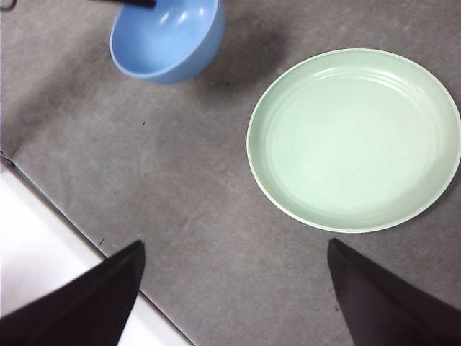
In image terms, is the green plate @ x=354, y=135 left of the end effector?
no
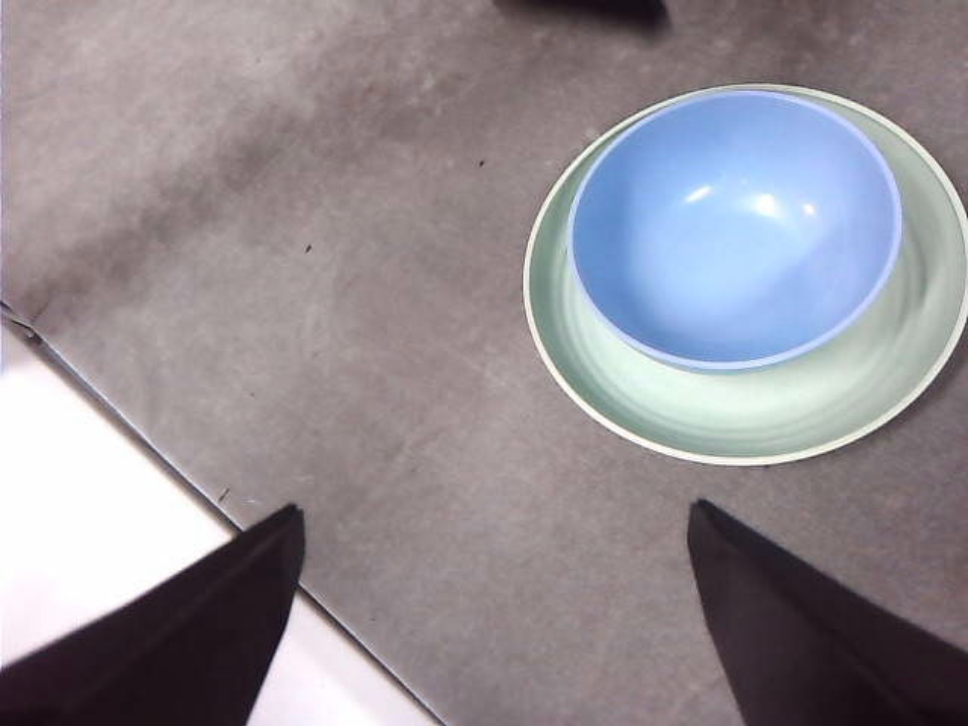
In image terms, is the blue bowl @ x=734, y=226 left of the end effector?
no
